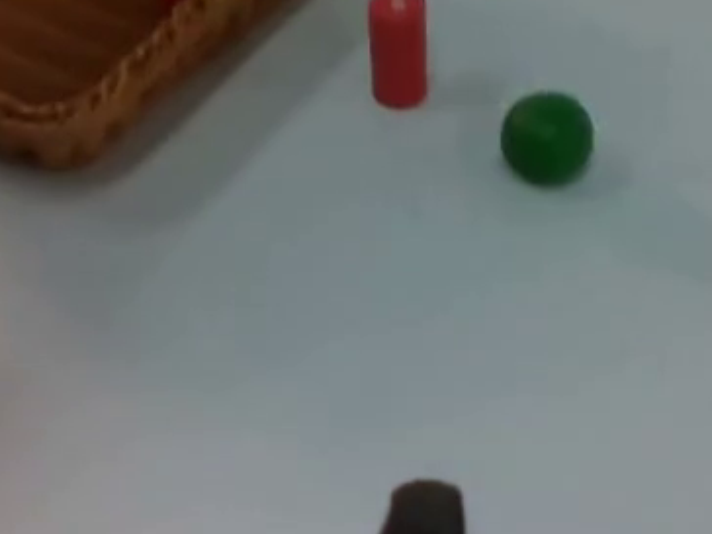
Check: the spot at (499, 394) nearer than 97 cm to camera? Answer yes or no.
Yes.

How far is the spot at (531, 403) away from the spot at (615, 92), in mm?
Roughly 211 mm.

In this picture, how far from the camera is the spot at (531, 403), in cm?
It's about 49.2 cm away.

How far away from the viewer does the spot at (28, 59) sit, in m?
Roughly 0.652 m from the viewpoint.

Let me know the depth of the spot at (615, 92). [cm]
The spot at (615, 92) sits about 62.6 cm away.

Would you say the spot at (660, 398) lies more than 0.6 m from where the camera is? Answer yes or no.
No.

